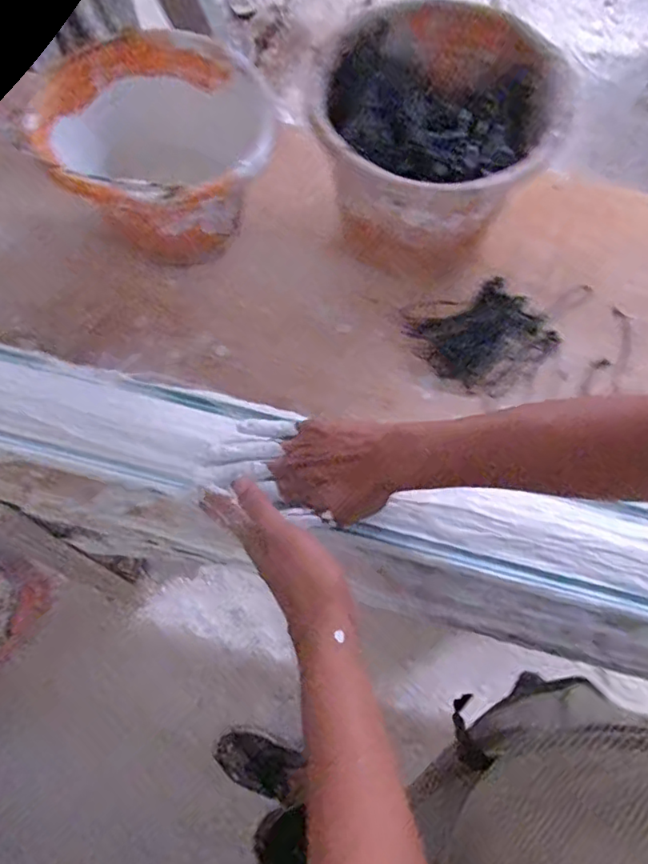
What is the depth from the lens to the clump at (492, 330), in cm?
69.9
